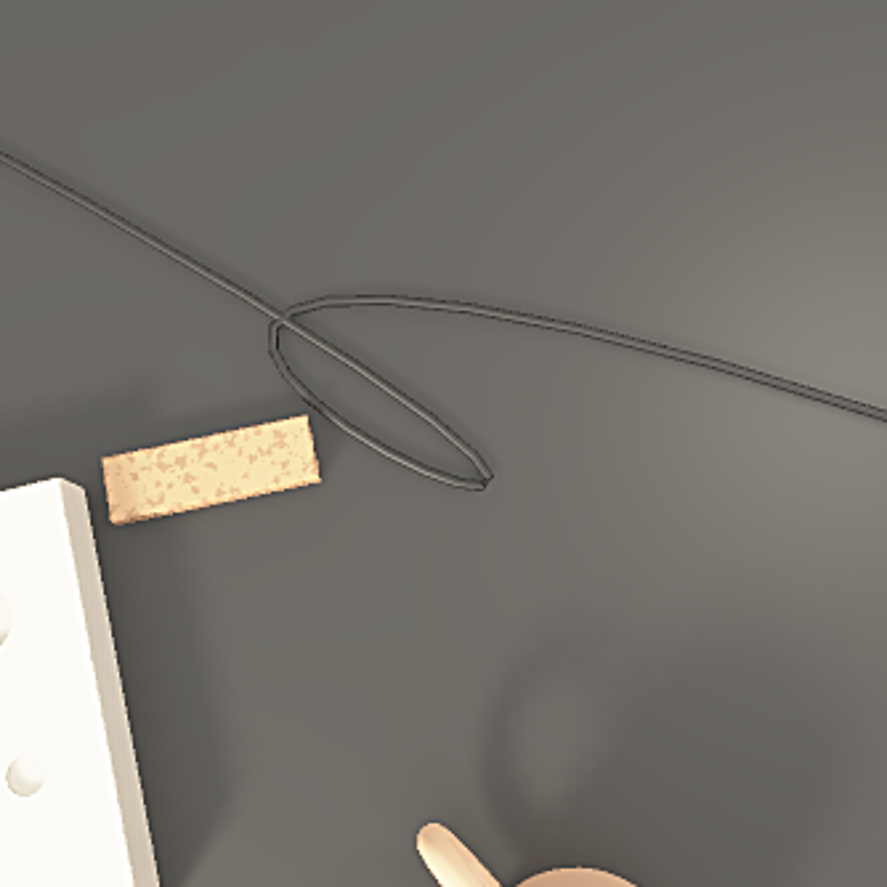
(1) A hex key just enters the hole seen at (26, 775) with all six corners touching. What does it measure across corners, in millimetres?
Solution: 13
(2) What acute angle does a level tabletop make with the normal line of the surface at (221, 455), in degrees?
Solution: 90
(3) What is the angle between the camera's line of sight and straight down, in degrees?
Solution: 10
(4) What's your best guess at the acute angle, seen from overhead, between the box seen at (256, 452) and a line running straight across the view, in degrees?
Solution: 13
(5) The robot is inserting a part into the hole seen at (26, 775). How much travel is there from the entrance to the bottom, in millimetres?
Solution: 4
